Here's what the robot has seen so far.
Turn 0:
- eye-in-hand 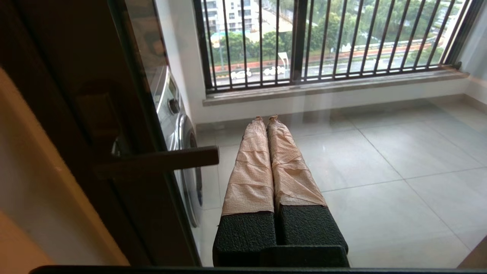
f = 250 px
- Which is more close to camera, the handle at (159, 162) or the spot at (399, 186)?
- the handle at (159, 162)
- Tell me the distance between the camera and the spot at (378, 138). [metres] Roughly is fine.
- 2.0m
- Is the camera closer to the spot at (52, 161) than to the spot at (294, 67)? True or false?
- true
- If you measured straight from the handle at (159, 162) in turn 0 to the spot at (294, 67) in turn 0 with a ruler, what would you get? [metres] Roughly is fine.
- 2.0m
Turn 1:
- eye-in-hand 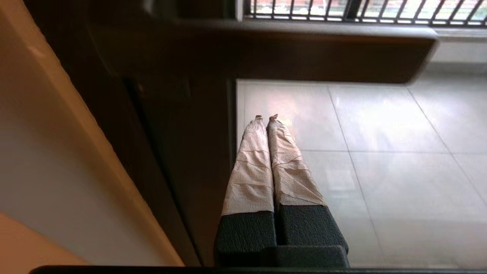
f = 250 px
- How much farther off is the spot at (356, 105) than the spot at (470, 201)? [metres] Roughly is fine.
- 0.4m
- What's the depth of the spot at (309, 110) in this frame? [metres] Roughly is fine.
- 1.6m
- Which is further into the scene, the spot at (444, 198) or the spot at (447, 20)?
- the spot at (447, 20)
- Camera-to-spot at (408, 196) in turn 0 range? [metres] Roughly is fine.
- 1.5m
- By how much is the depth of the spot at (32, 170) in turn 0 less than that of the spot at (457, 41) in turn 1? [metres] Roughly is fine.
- 1.5m
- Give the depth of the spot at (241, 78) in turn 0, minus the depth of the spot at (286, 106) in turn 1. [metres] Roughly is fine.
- 0.5m
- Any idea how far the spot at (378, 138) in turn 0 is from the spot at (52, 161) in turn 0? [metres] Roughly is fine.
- 2.1m
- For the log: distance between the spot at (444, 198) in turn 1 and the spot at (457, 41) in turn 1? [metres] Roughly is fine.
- 1.3m
